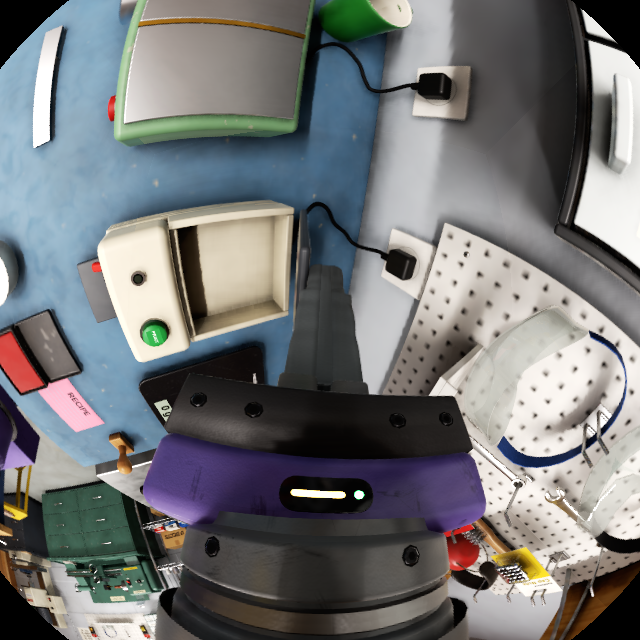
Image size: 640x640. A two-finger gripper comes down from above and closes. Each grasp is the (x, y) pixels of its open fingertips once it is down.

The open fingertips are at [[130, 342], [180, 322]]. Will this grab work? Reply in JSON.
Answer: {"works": true}

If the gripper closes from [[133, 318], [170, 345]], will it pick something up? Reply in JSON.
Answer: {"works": true}

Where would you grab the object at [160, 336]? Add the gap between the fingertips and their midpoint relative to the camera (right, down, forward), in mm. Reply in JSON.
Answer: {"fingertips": [[132, 332], [176, 329]], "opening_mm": 48, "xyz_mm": [-163, 11, 204]}

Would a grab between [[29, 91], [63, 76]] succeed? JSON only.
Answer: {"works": true}

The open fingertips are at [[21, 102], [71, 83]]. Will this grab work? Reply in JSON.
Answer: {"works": true}

